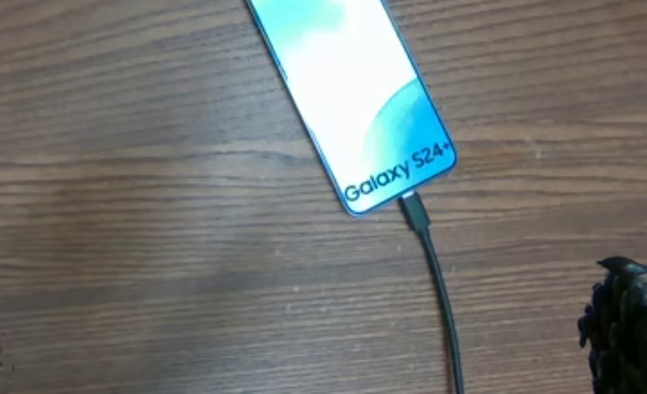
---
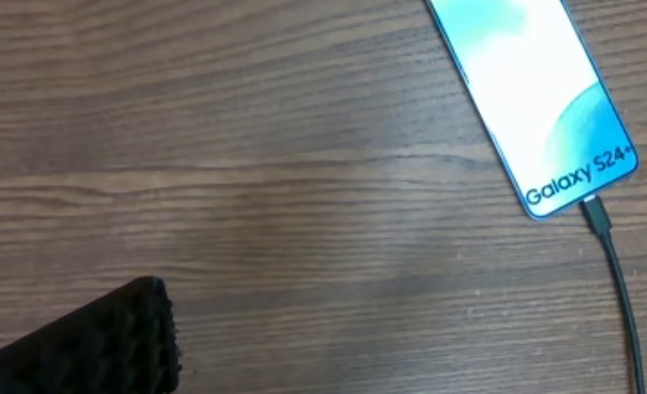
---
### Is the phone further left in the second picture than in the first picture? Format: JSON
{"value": "no"}

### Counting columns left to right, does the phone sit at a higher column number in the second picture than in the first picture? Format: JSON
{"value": "yes"}

